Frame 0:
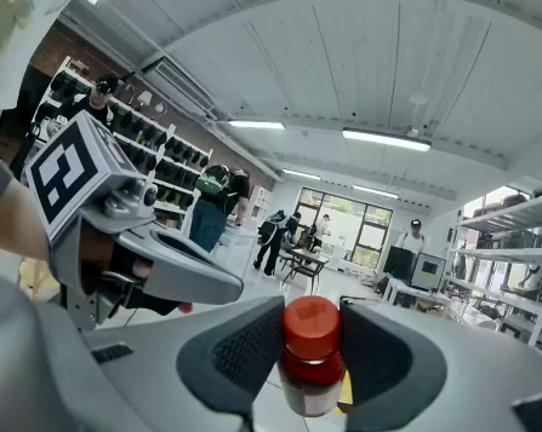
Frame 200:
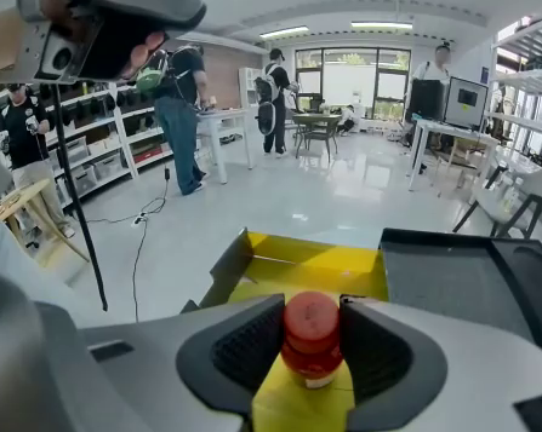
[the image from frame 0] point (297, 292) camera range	3.13m.
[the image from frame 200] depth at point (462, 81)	0.84m.
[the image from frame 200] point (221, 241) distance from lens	1.43m.
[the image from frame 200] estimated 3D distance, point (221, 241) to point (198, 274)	0.32m.
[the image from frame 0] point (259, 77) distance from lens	2.30m.
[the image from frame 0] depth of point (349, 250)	4.91m.
